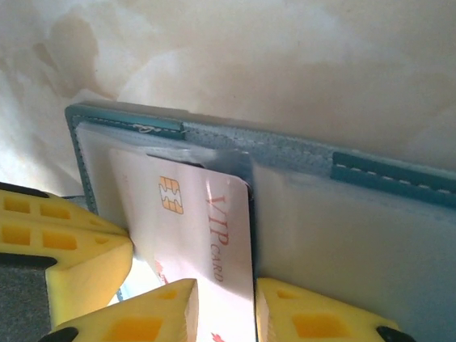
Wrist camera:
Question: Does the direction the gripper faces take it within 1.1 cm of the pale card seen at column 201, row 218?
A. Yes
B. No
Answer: B

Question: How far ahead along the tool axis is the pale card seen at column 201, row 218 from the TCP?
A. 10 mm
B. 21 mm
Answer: A

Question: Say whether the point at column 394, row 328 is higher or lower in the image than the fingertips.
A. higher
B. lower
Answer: B

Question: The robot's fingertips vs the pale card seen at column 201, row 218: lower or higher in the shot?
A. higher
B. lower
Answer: B

